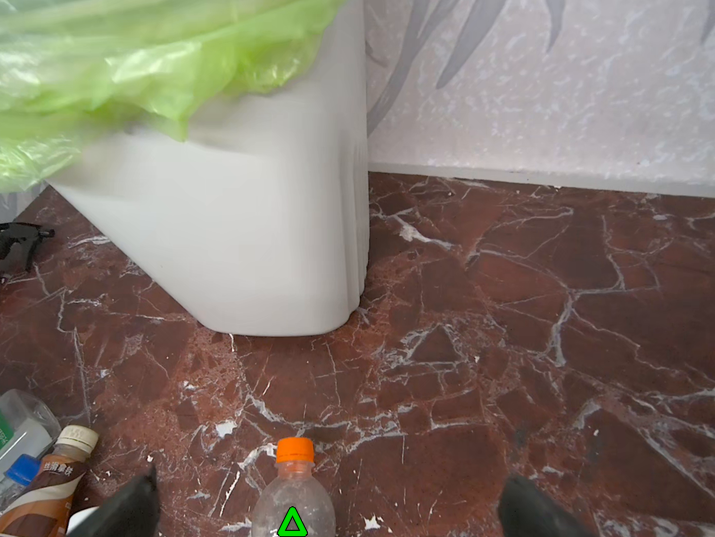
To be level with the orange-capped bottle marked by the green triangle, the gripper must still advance nine centimetres.
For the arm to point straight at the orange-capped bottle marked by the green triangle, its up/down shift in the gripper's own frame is fifteen centimetres down.
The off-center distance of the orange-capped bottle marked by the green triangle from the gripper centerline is two centimetres to the left.
